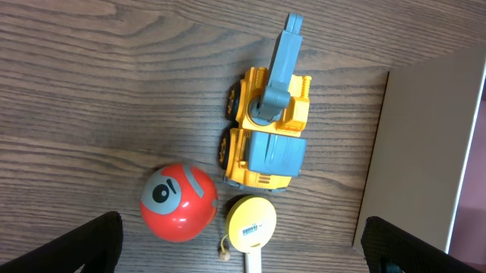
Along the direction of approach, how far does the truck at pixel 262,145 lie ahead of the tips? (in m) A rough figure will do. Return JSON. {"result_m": 0.08}
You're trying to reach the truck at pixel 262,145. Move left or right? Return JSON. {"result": "right"}
